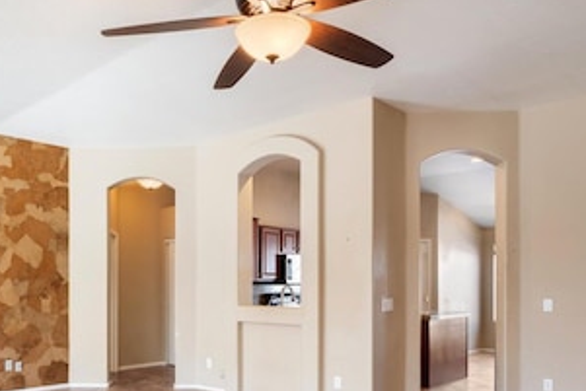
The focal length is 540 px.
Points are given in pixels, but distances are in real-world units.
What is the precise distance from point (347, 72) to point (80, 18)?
7.19ft

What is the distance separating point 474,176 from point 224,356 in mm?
5169

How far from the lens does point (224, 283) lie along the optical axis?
6.22 m

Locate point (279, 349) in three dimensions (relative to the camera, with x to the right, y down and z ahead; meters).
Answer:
(-0.16, 1.69, 5.74)

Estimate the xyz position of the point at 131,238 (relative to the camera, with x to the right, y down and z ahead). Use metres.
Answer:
(-2.55, 0.67, 8.10)

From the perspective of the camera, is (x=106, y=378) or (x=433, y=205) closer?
(x=106, y=378)

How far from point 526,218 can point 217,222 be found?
3211mm

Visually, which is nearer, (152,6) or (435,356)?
(152,6)

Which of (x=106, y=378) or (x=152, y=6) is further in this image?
(x=106, y=378)

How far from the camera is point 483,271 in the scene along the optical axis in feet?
39.1

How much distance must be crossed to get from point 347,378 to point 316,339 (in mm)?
473

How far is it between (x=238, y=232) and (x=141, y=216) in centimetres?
276

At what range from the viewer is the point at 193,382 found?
6374 mm

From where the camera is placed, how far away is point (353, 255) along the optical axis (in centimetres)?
530

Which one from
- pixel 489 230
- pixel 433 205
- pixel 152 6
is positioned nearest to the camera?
pixel 152 6

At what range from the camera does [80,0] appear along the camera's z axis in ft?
10.2

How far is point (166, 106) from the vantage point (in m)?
5.23

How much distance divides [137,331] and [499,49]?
19.9 ft

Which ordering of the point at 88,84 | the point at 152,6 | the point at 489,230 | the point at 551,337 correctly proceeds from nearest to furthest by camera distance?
the point at 152,6 → the point at 88,84 → the point at 551,337 → the point at 489,230

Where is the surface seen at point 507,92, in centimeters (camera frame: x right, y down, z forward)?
(183, -86, 546)

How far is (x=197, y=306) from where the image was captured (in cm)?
642

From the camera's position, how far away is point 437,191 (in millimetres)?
10224

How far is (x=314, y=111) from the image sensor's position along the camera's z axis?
5732 mm
